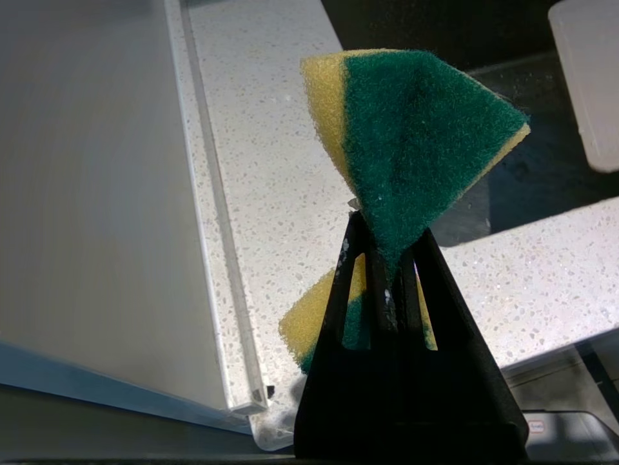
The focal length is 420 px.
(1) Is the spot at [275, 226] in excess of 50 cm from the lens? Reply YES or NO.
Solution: NO
